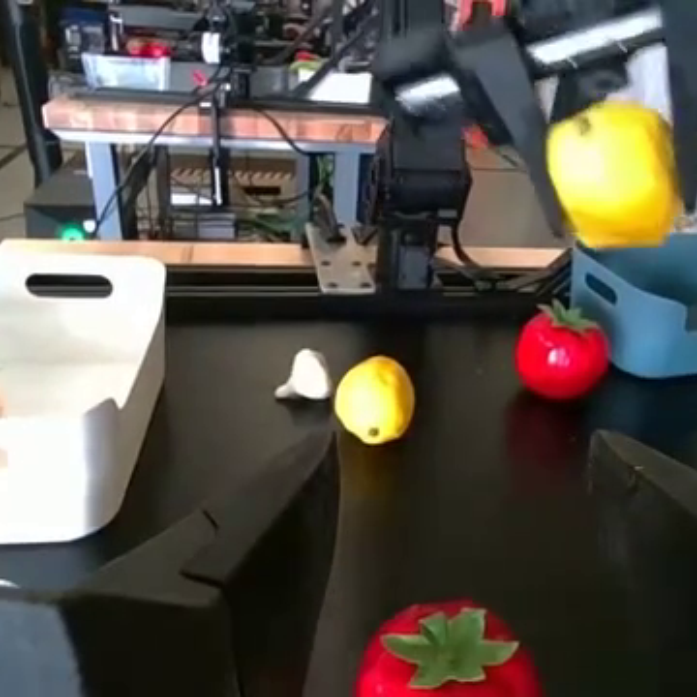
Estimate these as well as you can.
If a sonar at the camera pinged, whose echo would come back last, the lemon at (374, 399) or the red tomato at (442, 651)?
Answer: the lemon
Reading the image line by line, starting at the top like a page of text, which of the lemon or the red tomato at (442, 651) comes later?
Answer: the red tomato
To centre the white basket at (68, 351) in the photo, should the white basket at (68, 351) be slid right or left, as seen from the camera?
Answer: right
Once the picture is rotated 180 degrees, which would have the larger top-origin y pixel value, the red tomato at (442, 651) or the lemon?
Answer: the lemon
